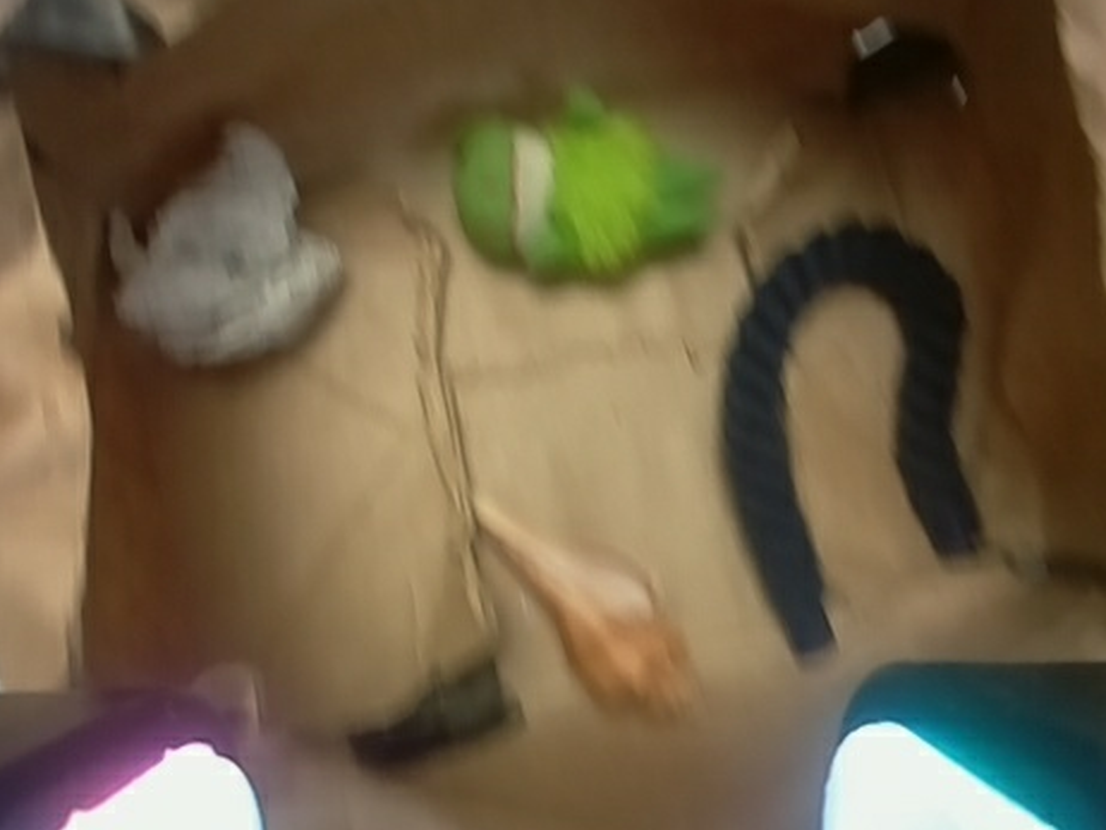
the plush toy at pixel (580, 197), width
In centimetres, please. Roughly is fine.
5 cm
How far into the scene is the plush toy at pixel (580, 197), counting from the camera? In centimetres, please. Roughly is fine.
23 cm
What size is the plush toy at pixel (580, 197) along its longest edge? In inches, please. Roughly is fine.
3 in
